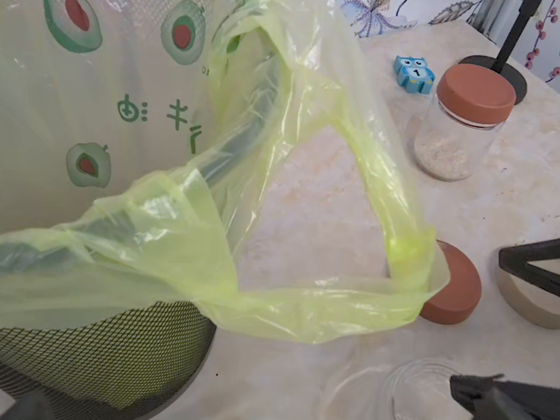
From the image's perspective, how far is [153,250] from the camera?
0.145m

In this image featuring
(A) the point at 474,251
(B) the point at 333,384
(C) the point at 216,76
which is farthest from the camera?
(A) the point at 474,251

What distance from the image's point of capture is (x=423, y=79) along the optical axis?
0.666 meters

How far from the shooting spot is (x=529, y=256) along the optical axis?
26.9 cm

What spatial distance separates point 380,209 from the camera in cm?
21.5

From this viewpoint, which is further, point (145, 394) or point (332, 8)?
point (145, 394)

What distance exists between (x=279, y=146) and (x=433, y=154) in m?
0.385

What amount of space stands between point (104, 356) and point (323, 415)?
0.204 meters

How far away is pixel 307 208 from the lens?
50.2 centimetres

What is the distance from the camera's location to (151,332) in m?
0.256

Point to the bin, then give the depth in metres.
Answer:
(95,367), 0.257 metres

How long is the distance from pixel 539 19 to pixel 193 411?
2.775ft

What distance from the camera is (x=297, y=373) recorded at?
15.56 inches

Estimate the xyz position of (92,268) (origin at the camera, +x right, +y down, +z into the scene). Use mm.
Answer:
(-59, 17, 137)

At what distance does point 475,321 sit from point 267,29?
366mm

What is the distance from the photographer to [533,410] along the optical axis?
0.629 feet

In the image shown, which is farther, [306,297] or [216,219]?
[306,297]

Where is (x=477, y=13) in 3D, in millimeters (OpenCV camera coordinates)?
(396, -372, 859)
